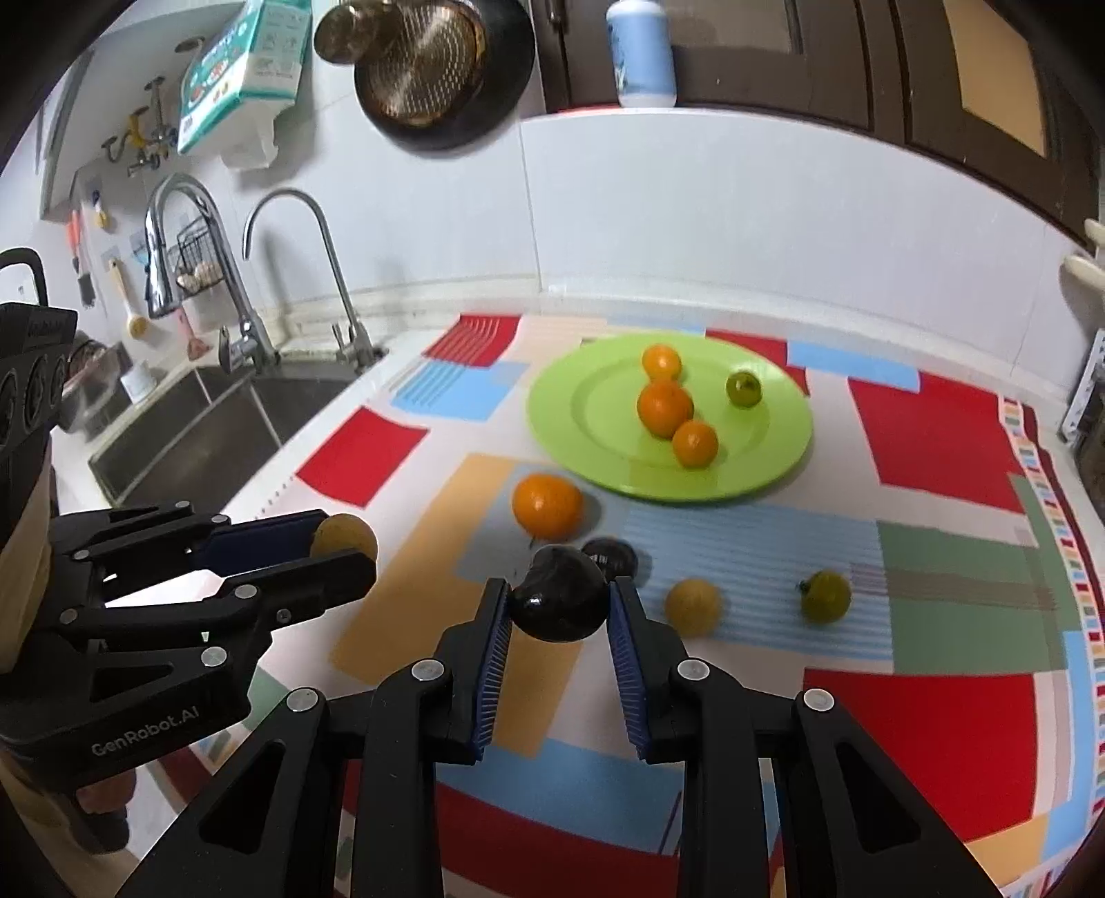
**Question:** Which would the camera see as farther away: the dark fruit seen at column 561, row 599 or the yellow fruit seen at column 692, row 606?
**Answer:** Of the pair the dark fruit seen at column 561, row 599 and the yellow fruit seen at column 692, row 606, the one farther out is the yellow fruit.

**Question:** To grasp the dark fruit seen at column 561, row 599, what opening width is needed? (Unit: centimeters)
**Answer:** For the dark fruit seen at column 561, row 599, the width is 2.5 centimeters.

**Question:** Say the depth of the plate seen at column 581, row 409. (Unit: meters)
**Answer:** The range from the camera to the plate seen at column 581, row 409 is 0.329 meters.

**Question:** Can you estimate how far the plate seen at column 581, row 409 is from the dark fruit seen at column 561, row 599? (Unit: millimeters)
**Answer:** A straight line from the dark fruit seen at column 561, row 599 to the plate seen at column 581, row 409 would be 236 millimeters long.

